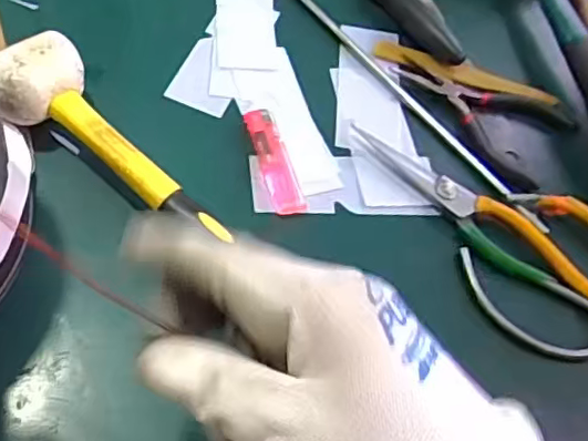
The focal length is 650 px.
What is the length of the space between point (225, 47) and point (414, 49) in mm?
144

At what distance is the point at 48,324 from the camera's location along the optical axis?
1.160 feet

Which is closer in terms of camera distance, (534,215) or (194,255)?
(194,255)

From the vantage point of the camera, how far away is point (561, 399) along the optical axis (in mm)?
403

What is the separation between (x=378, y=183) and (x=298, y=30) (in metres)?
0.147

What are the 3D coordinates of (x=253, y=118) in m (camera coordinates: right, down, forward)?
(-0.029, -0.069, 0.439)

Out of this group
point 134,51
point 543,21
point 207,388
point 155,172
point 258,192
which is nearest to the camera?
point 207,388

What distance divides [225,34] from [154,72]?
0.215 feet

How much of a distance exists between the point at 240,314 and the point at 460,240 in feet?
0.813

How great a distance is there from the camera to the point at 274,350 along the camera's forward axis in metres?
0.212

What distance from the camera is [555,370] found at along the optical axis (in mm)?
404

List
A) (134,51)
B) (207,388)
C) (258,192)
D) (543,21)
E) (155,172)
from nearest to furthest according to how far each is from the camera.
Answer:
(207,388), (155,172), (258,192), (134,51), (543,21)

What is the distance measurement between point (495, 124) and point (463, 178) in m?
0.066

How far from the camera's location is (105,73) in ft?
1.477

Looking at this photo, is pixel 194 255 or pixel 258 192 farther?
pixel 258 192

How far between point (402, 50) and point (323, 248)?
0.179 metres

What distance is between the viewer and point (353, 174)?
444 millimetres

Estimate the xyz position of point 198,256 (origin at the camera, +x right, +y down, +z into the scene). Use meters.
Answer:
(-0.033, 0.012, 0.220)

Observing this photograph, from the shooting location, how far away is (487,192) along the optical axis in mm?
450

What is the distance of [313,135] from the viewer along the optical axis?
0.454 metres

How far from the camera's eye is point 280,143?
0.439 meters

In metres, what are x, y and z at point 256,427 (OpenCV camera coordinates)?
(-0.013, 0.061, 0.201)

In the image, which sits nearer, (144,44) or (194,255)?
(194,255)
